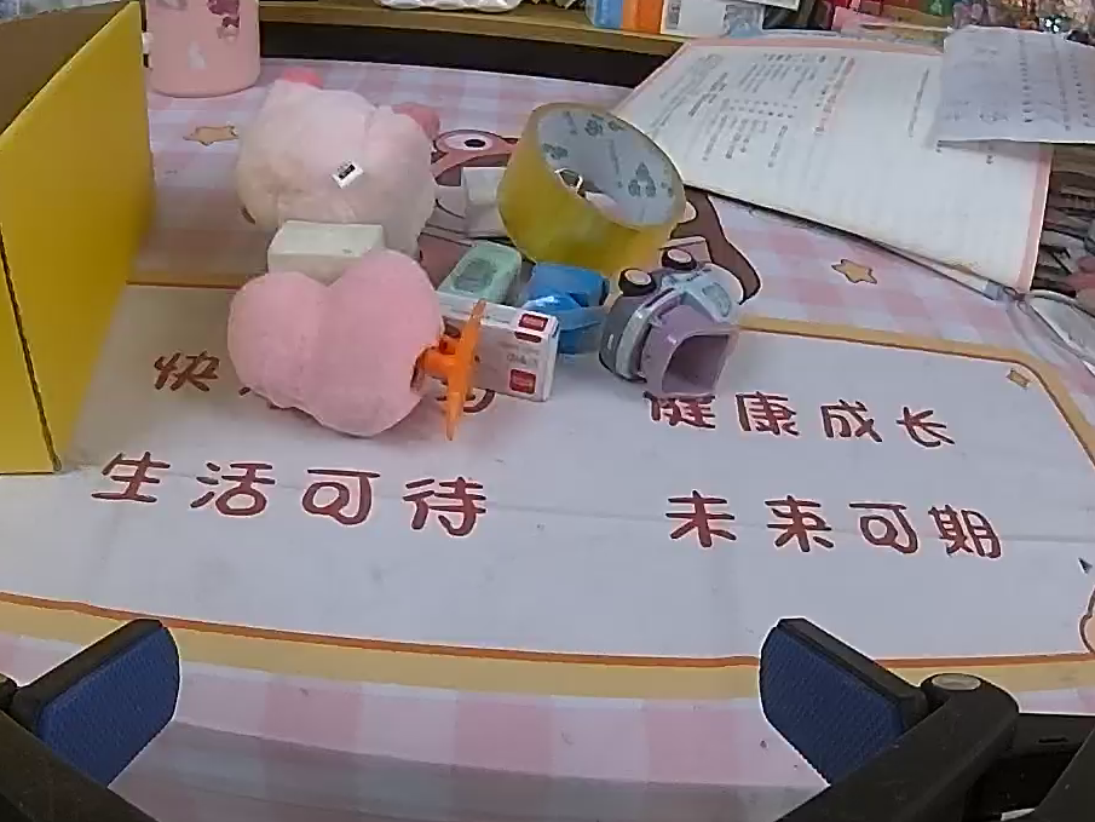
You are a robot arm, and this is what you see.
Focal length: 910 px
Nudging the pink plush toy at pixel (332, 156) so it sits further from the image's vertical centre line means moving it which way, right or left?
left

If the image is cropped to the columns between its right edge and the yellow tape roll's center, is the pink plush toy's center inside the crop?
no

